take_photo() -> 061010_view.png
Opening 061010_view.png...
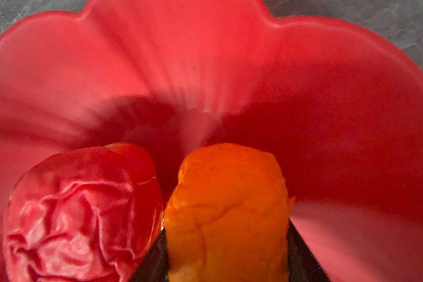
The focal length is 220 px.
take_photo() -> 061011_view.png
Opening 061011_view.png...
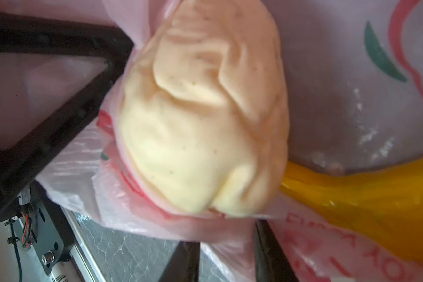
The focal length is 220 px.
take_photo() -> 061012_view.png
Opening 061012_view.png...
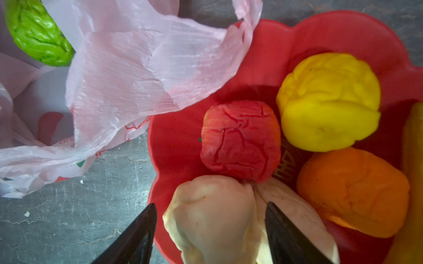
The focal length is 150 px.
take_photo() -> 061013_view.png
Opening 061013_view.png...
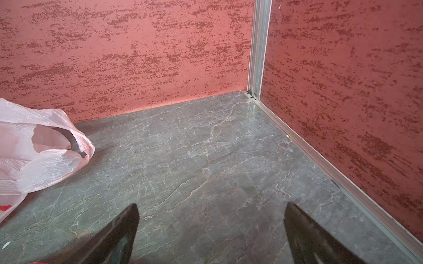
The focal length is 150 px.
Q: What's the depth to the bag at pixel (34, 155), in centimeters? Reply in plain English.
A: The depth is 23.4 cm.
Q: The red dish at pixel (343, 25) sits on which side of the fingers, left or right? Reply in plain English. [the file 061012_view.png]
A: Confirmed: right.
